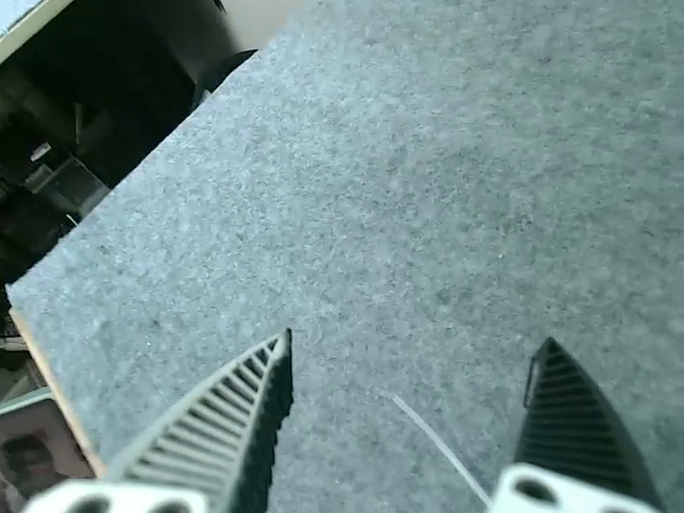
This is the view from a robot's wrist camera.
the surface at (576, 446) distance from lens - 3 inches
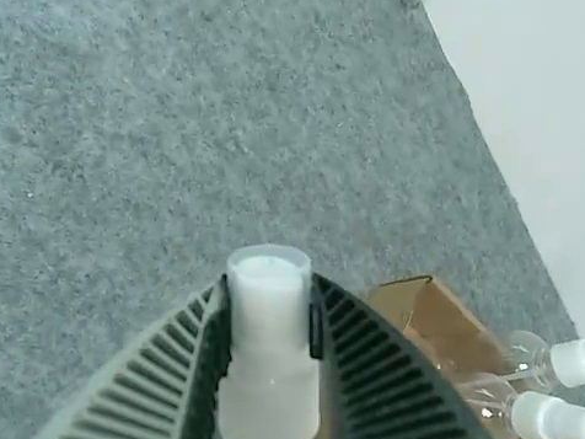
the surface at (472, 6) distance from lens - 20 inches
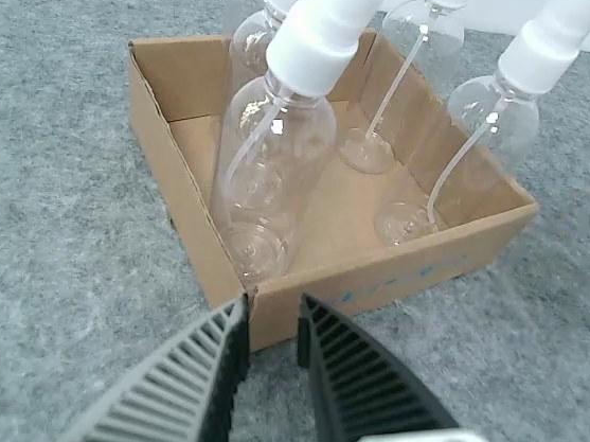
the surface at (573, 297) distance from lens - 10 inches
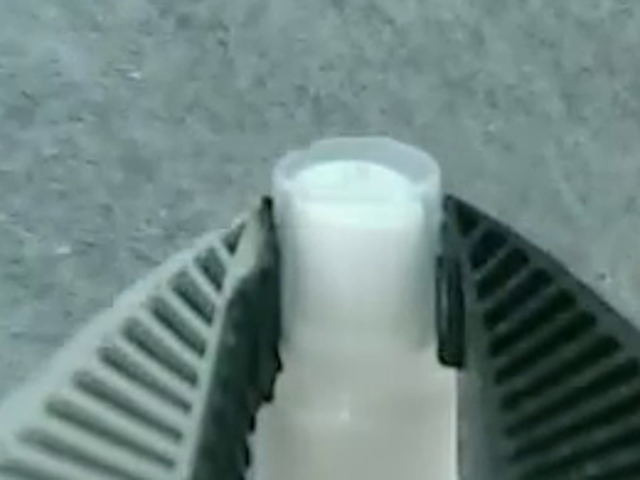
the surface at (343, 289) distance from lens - 5 inches
